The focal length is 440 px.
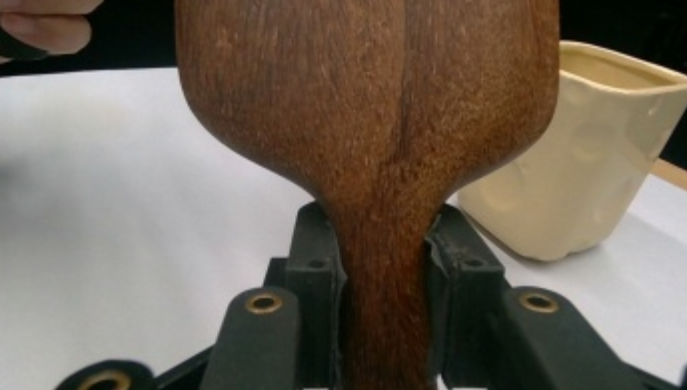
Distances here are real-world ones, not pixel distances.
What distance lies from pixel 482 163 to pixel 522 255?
190mm

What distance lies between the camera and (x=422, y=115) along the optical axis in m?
0.085

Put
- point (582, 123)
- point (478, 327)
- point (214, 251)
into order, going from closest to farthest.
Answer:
1. point (478, 327)
2. point (582, 123)
3. point (214, 251)

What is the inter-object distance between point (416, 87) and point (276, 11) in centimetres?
3.1

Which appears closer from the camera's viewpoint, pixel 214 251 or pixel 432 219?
pixel 432 219

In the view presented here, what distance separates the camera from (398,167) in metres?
0.085

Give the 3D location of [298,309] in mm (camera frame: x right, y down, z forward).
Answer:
(-7, 18, 68)

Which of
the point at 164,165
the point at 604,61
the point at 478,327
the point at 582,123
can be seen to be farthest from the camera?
the point at 164,165

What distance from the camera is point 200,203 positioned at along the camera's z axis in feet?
0.900

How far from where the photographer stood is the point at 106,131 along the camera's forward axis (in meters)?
0.336

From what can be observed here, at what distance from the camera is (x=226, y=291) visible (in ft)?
0.709

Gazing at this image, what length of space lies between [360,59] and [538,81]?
0.035m

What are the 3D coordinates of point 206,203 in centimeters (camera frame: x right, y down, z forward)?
(-8.7, 0.5, 27.5)

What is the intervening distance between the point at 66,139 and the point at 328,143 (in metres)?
0.311

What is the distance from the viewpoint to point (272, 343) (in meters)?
0.059

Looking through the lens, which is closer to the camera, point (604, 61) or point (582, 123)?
point (582, 123)

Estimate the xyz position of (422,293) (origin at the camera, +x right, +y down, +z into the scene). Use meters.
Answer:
(0.015, 0.019, 0.083)

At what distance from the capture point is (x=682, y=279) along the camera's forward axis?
0.870ft

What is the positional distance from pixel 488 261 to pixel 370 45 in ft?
0.153

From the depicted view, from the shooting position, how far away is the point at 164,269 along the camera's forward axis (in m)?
0.224

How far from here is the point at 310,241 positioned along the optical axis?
0.275ft

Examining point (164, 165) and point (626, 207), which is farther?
point (164, 165)

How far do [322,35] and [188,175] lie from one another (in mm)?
238
